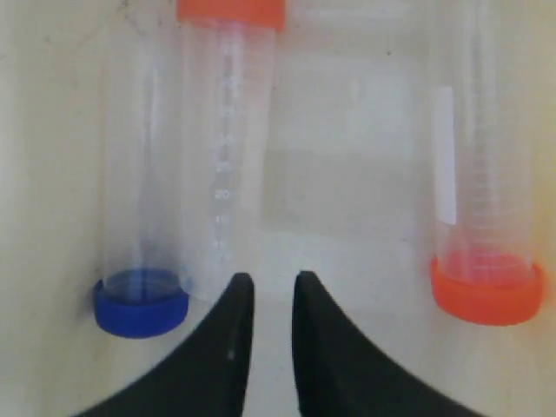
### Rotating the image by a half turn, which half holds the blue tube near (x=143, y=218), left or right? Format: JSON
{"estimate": "right"}

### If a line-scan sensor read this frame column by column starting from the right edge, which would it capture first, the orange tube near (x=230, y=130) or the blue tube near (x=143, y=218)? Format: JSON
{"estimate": "the orange tube"}

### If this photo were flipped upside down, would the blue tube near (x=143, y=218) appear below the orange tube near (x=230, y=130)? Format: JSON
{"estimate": "no"}

